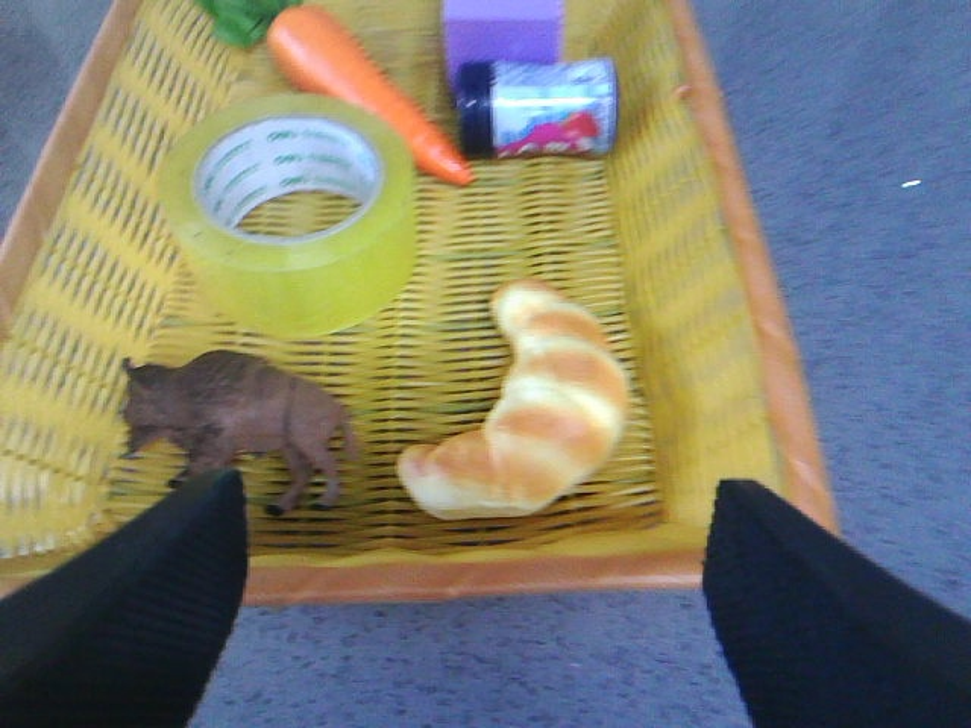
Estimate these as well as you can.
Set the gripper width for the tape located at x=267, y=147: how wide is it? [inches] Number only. 4.1
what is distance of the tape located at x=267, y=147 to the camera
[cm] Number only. 36.7
